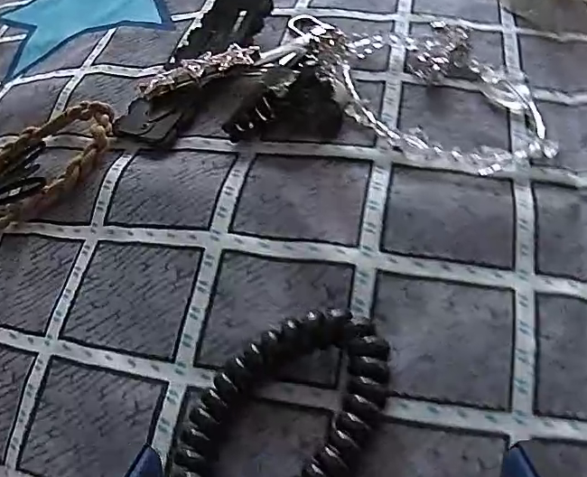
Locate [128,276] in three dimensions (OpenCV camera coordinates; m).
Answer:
(-0.048, 0.010, 0.157)

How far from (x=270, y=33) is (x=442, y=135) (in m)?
0.088

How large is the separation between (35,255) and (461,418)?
137 mm

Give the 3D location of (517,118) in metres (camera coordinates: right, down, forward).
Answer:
(0.074, -0.042, 0.172)

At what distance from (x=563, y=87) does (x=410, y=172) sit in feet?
0.239

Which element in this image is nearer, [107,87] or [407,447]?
[407,447]

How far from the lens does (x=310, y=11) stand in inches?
8.67

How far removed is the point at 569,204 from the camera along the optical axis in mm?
150

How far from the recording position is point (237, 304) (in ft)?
0.481

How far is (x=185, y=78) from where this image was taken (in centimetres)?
19.1

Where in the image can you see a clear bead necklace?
(471, 144)

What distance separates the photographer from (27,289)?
0.526 feet

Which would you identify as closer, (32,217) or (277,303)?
(277,303)

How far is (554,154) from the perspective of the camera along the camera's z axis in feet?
0.530

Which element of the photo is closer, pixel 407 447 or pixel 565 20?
pixel 407 447

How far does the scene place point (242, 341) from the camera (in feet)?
0.460

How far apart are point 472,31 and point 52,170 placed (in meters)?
0.168

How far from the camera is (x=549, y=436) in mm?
115

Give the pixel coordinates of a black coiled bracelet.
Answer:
(291, 415)
